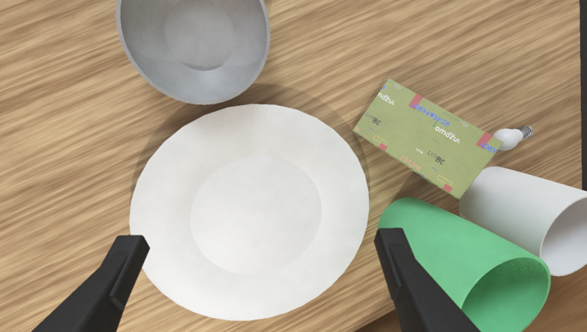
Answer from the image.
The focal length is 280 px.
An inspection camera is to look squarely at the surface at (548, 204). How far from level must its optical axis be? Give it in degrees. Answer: 0°
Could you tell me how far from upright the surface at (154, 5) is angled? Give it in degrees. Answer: 54°
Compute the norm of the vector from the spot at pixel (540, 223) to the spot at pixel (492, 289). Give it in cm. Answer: 9 cm
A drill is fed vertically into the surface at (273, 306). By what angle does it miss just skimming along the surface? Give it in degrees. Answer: 76°
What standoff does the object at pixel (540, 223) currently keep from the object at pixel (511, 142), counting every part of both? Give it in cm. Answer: 3 cm
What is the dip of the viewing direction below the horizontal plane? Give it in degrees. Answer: 69°
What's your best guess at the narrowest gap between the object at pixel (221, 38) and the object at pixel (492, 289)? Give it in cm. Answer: 23 cm
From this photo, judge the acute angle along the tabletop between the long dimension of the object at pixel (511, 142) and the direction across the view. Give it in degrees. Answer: 16°
